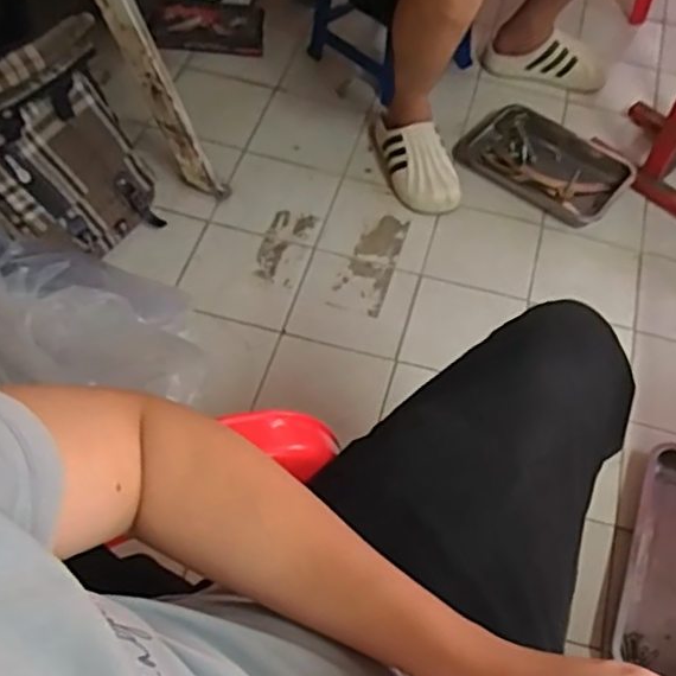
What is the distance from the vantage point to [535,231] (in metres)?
1.369

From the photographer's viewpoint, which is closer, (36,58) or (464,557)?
(464,557)

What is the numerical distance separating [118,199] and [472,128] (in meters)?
0.693

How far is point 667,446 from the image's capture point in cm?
109.2

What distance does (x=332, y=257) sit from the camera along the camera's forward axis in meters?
1.314

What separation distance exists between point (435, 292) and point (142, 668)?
1081 mm

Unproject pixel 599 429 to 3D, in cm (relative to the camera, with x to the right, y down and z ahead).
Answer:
(22.1, 7.7, 58.6)

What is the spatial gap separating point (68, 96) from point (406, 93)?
0.530 meters

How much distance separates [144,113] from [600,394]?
4.056 ft

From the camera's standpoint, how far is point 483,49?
5.320 feet

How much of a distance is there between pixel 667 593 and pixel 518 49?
3.684 ft

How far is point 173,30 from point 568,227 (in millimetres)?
844

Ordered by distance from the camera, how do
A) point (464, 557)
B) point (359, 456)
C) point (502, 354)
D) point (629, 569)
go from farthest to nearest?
point (629, 569), point (502, 354), point (359, 456), point (464, 557)

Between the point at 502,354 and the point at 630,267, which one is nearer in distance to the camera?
the point at 502,354

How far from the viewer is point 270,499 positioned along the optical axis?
0.368 meters

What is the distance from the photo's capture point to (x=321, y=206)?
1.373 metres

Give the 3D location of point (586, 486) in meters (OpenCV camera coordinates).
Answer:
(0.201, 0.120, 0.557)

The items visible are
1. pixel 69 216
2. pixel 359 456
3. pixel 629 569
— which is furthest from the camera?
pixel 69 216

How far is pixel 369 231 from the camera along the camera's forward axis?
4.435 feet

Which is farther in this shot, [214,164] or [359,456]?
[214,164]

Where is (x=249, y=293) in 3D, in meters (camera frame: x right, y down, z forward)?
(-0.141, -0.065, 1.248)

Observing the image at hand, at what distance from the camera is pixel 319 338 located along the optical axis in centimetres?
122.0

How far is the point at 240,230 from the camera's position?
1.332 meters
